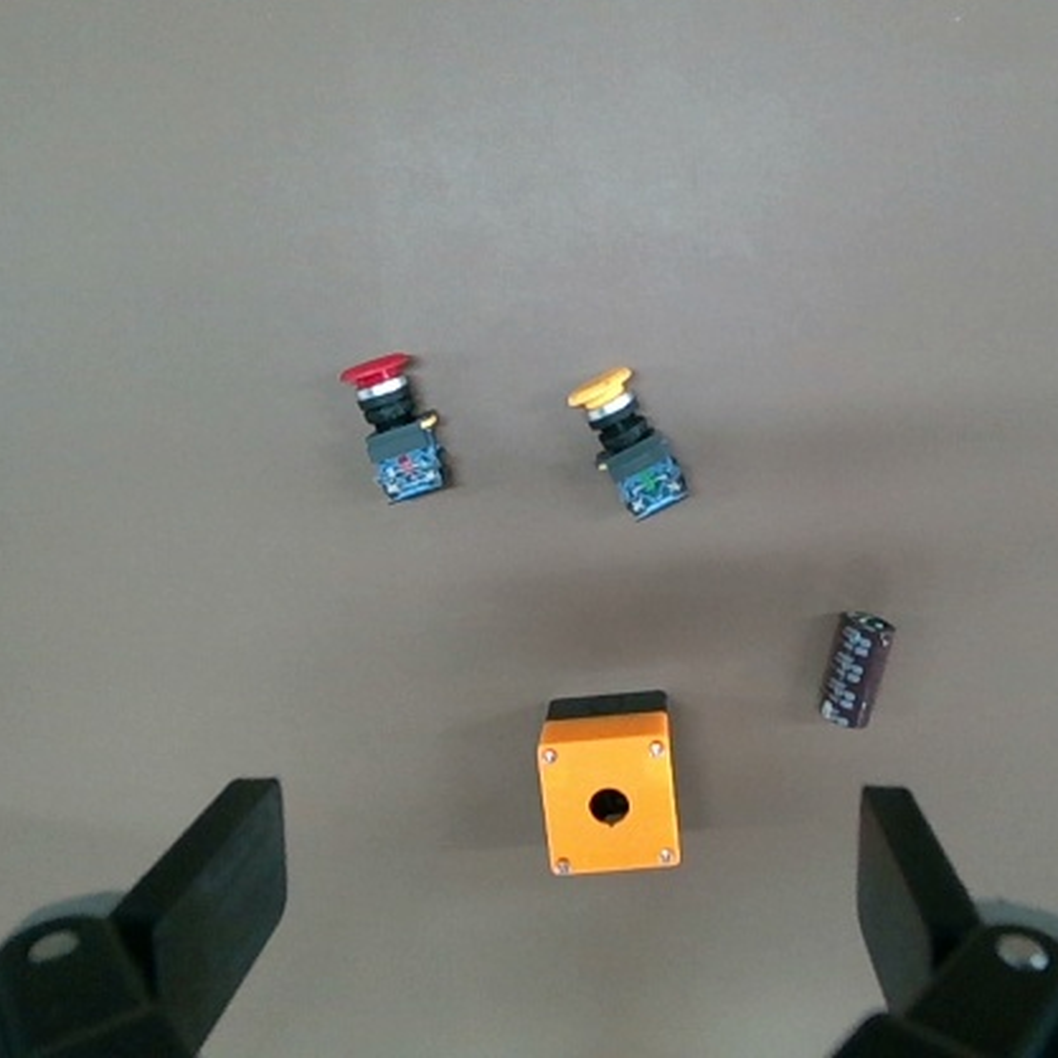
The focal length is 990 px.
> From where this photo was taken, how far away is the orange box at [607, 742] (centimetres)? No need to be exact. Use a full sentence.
The estimated depth of the orange box at [607, 742] from the camera is 53 cm.
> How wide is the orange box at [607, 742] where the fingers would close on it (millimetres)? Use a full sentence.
The orange box at [607, 742] has a width of 72 mm.
